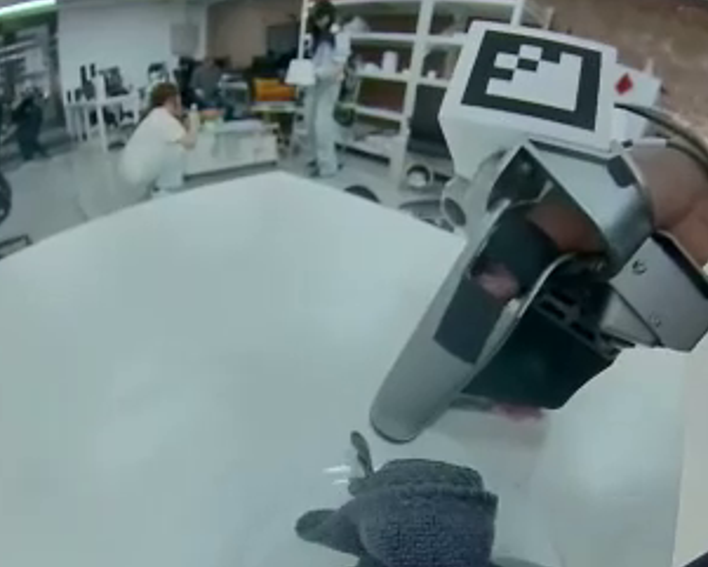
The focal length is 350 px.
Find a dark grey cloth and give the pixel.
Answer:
[429, 547]

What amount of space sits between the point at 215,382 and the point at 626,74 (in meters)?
3.848

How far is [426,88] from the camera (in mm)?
3926

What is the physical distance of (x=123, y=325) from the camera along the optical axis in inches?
10.30

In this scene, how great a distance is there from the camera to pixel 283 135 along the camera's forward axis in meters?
4.049

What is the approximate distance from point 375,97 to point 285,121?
142.0cm

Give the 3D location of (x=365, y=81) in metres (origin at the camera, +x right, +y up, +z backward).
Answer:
(0.078, 2.714, -4.770)

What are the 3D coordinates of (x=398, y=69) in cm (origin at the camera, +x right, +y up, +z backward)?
(46.0, 271.2, -441.1)

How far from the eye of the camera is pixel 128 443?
0.179 m

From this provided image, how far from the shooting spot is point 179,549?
133 mm

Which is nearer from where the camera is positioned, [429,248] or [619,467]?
[619,467]

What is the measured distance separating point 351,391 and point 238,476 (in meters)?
0.087

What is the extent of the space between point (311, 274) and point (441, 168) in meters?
3.813

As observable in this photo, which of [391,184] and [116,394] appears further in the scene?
[391,184]

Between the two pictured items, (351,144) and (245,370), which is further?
(351,144)

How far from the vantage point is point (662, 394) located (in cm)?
22.7

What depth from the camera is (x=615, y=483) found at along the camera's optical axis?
0.160 metres

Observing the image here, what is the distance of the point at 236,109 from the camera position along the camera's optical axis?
6009 mm
